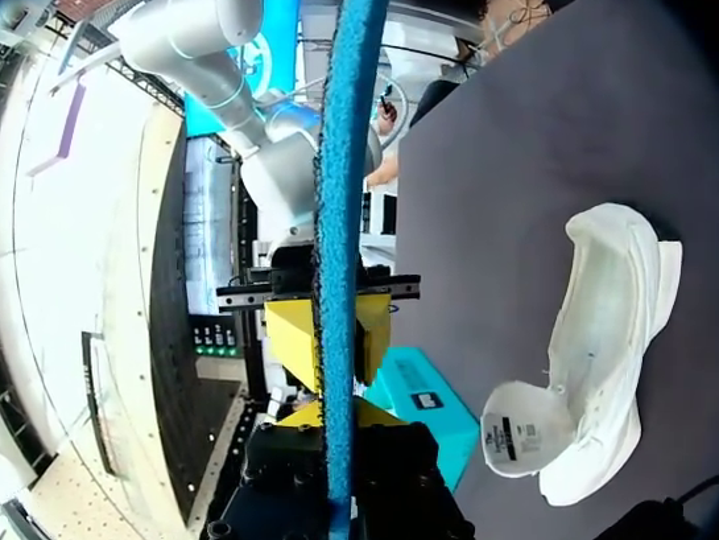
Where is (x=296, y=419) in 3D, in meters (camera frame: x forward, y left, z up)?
(0.080, 0.020, -0.048)

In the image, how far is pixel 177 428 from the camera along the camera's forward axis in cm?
454.8

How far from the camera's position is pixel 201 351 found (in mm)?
6164

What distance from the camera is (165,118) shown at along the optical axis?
4354 mm

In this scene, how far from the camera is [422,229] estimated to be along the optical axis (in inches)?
29.09

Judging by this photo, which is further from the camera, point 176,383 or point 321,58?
point 176,383

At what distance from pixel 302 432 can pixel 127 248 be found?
19.084 feet

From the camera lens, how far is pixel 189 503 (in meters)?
3.841

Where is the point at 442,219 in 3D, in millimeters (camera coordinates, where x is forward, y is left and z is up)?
(620, -192, 117)

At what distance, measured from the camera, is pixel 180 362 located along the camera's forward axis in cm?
523.0

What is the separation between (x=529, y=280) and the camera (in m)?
0.335

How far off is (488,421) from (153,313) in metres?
6.144

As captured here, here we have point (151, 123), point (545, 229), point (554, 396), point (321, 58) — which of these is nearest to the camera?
point (554, 396)

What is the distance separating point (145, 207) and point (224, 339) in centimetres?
380.3

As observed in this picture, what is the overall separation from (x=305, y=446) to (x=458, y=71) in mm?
2277

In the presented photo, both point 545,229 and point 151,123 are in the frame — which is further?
point 151,123

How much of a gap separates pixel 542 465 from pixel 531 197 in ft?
1.085

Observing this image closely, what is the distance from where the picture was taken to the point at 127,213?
12.661ft

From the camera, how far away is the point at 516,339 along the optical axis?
0.351 metres

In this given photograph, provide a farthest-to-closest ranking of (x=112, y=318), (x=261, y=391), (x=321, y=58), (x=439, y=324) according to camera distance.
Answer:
(x=261, y=391), (x=112, y=318), (x=321, y=58), (x=439, y=324)

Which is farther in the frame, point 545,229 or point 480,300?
point 480,300

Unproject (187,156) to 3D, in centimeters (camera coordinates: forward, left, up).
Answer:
(535.9, 401.9, 280.7)

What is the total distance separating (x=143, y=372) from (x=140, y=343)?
582 millimetres
